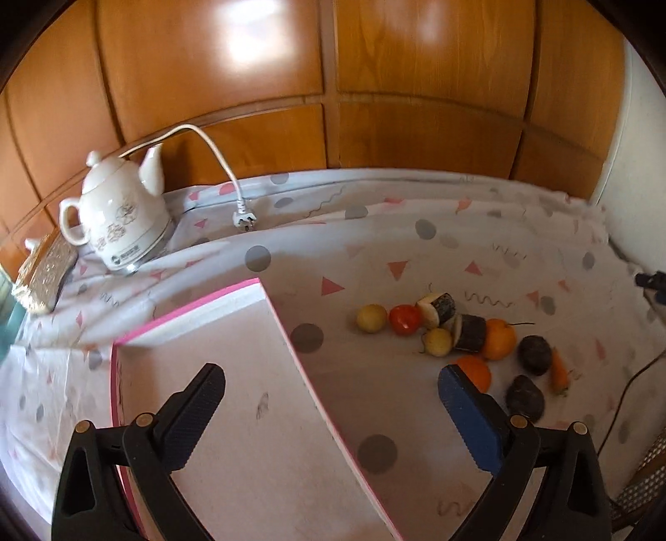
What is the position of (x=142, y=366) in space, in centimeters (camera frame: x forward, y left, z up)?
(20.9, 19.9, -8.1)

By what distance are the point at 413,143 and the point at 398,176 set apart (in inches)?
2.73

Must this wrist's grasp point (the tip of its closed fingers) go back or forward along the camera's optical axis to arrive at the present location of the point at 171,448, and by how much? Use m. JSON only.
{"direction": "back", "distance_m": 0.074}

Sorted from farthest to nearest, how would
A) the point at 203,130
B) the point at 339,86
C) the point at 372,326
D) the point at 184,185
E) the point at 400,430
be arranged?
the point at 184,185, the point at 203,130, the point at 339,86, the point at 372,326, the point at 400,430

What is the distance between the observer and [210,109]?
11.66 inches

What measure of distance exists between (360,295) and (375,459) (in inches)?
6.34

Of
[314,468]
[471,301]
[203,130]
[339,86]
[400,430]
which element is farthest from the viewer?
[203,130]

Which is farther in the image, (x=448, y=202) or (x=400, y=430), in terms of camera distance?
(x=448, y=202)

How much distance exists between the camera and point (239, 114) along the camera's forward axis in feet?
1.04

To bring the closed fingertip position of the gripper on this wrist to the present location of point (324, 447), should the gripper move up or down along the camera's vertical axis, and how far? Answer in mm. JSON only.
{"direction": "down", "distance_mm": 83}

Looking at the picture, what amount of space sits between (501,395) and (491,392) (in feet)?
0.04

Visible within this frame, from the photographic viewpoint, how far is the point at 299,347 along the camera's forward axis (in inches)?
8.91

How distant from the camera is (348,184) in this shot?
38.3 cm

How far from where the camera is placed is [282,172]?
1.321 ft

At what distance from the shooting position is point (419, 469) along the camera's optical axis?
0.500ft

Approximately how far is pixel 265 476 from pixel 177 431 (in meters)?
0.13

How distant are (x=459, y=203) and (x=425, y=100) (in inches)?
7.41

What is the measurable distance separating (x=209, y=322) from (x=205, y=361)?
4.4cm

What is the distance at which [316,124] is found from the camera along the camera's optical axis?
34.5 cm

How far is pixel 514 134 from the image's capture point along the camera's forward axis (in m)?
0.34

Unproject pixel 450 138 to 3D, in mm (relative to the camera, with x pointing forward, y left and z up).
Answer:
(362, -212, 269)

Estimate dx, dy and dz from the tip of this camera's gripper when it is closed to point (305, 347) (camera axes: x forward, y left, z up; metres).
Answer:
(0.096, 0.023, -0.017)

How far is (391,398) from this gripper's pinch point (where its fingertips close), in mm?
98

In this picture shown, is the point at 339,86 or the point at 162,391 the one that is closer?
the point at 162,391

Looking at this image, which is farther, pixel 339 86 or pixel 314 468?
pixel 339 86

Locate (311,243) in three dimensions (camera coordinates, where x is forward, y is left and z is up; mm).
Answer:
(302, 23, 55)

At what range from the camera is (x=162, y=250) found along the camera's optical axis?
0.34m
